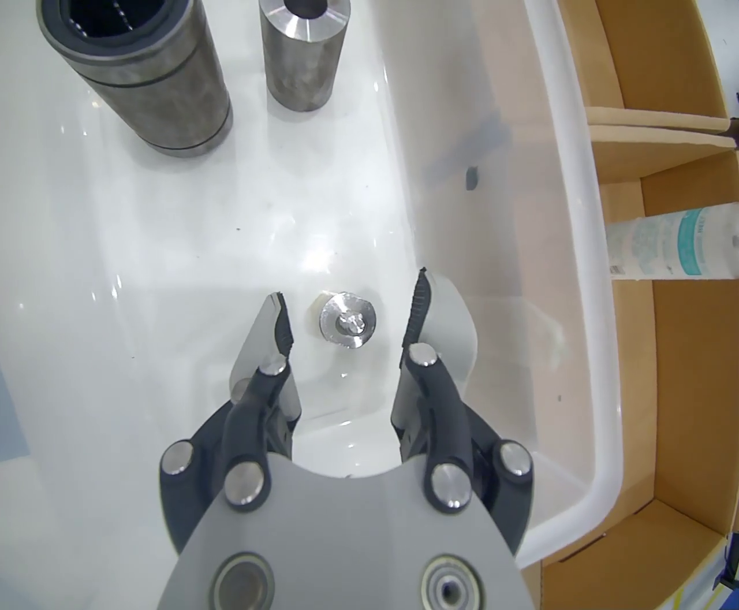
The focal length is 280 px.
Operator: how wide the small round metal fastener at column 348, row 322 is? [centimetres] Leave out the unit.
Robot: 2.5
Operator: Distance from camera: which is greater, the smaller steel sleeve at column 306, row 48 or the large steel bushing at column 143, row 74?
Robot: smaller steel sleeve
